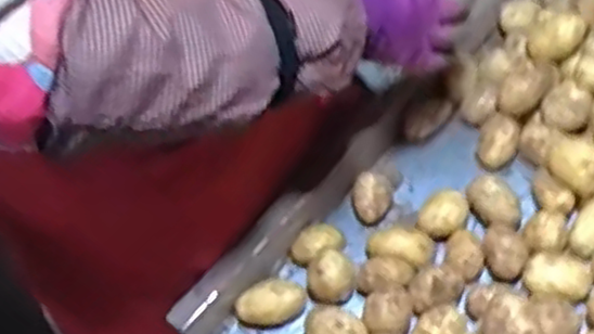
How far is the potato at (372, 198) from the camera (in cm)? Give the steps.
Edge pixels: (372, 170), (372, 226)
True span ~ 5.6 cm
Apparent span = 226 - 170 = 56 px
Focal length ~ 760 px
Distance from the camera = focal length * true span / apparent span = 760 * 5.6 / 56 = 76.0 cm
